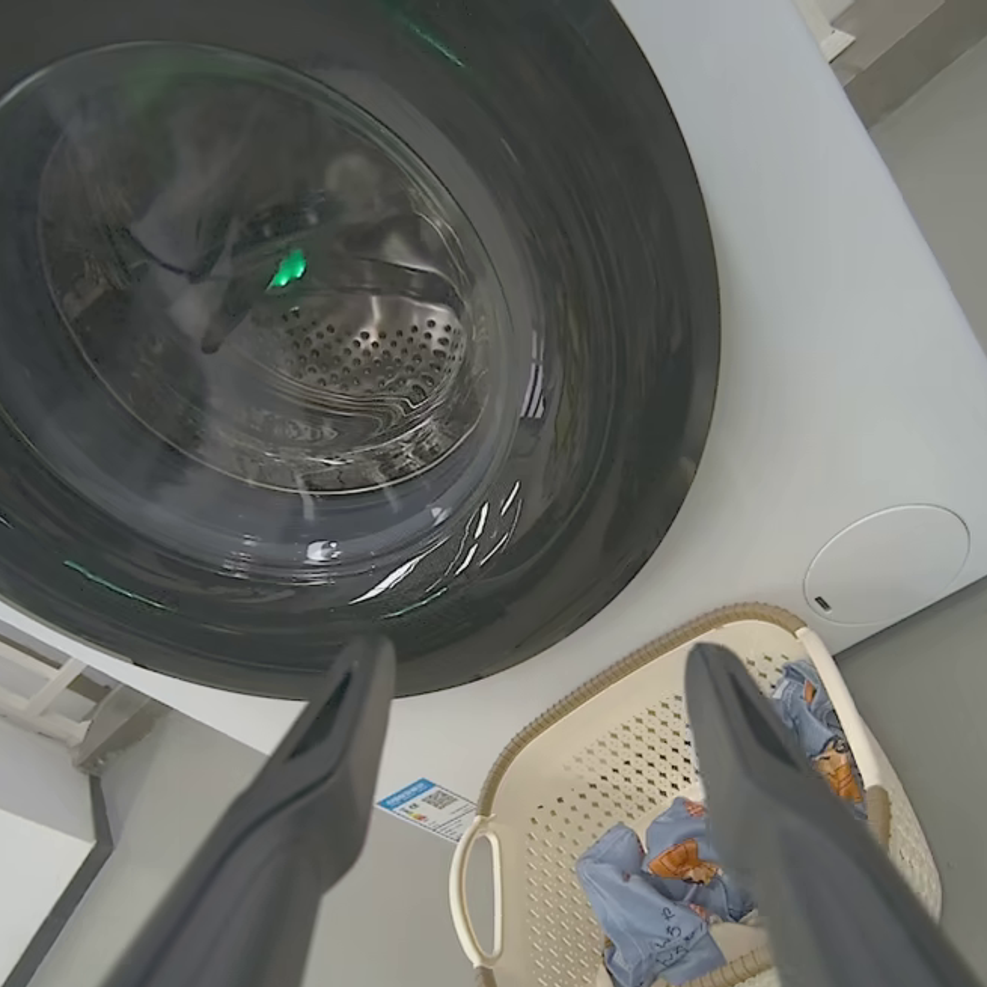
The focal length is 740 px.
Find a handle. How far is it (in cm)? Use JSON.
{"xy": [479, 831], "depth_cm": 53.2}
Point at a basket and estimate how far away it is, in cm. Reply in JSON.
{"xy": [594, 770], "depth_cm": 57.4}
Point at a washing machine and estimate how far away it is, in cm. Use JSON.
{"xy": [279, 326], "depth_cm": 42.5}
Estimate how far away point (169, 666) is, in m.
0.488
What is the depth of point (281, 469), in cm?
48.1
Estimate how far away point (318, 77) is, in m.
0.295
